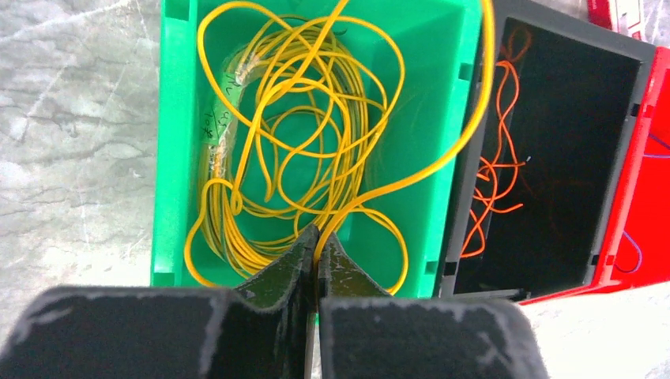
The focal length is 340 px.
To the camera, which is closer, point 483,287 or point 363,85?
point 363,85

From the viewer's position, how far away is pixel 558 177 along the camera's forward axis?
0.22 m

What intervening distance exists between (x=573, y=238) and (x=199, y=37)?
0.761ft

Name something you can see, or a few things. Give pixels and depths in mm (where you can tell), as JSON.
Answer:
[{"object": "yellow cable", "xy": [411, 178]}, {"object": "green bin", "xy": [170, 158], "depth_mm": 110}]

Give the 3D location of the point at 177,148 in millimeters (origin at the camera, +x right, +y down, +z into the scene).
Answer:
(-51, -14, 110)

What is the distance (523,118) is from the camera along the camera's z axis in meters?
0.24

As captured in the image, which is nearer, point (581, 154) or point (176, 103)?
point (176, 103)

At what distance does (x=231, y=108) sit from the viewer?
12.9 centimetres

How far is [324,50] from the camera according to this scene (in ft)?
0.55

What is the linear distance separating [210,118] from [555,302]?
352 millimetres

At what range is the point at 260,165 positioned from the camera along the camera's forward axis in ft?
0.63

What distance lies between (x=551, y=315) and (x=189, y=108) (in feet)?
1.21

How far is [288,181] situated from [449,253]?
9.9 cm

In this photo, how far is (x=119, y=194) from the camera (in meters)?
0.18

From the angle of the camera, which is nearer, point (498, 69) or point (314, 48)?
point (314, 48)

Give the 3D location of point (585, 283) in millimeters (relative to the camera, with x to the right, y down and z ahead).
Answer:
(154, 56, 207)

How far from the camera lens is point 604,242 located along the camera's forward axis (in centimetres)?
20.3

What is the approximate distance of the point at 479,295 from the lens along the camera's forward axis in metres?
0.22
